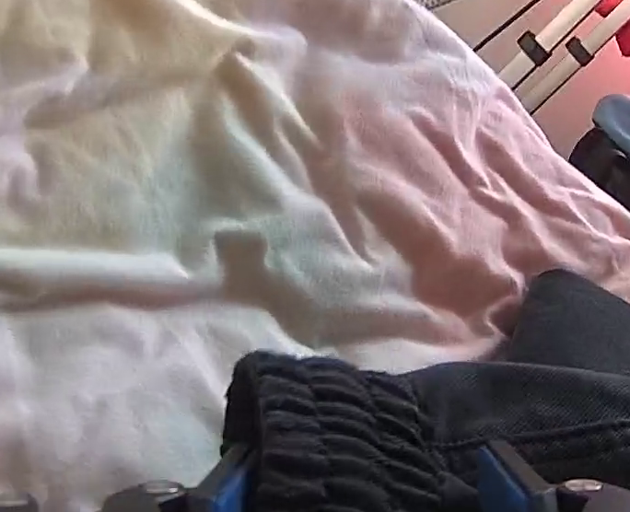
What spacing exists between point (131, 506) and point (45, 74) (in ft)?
0.709

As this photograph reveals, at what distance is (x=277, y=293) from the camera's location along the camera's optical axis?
0.275 metres

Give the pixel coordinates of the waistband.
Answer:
(342,491)

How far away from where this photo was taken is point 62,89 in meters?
0.259

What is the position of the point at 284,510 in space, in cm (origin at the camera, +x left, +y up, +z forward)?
(0.6, -4.6, 11.9)

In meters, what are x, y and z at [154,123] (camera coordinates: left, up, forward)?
(0.067, 0.055, 0.278)

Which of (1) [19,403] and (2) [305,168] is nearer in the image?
(1) [19,403]

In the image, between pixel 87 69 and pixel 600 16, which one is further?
pixel 600 16

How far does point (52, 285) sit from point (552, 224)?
285 mm

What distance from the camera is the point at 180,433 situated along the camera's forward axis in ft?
0.718

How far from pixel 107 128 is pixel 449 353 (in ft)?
0.585

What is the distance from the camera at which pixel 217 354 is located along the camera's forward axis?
244 millimetres

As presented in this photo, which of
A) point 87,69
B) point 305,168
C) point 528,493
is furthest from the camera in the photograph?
point 305,168

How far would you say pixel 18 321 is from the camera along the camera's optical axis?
0.676 feet

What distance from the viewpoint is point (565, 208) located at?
39.9 cm

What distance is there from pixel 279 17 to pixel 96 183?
0.486 ft

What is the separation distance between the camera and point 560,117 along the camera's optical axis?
1240 millimetres

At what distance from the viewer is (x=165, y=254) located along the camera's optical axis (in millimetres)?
253
